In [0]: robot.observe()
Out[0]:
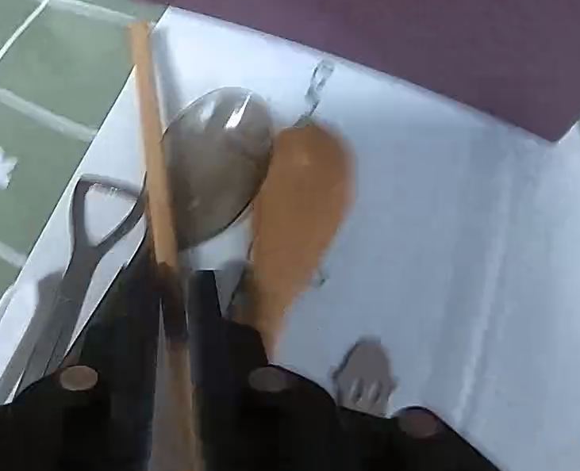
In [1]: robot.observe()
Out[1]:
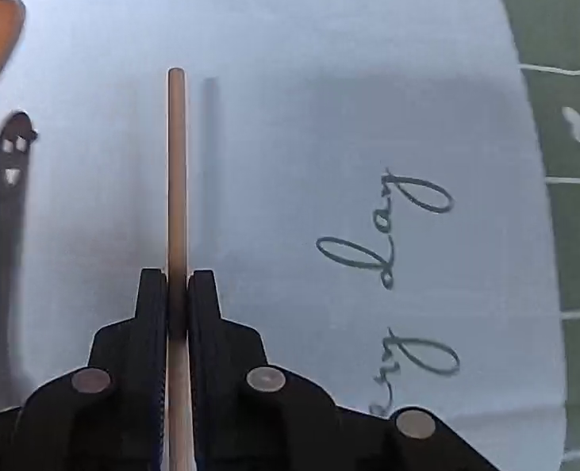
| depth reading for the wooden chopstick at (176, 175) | 137 millimeters |
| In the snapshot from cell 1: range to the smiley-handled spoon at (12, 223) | 142 millimeters |
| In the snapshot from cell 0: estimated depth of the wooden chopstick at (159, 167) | 137 millimeters |
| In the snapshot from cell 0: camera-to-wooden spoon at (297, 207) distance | 145 millimeters |
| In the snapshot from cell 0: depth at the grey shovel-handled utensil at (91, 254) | 135 millimeters |
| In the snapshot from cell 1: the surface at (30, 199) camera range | 145 millimeters |
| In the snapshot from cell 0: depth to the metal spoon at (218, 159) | 149 millimeters |
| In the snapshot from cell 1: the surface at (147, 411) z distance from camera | 76 millimeters |
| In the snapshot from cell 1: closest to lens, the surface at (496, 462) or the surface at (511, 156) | the surface at (496, 462) |
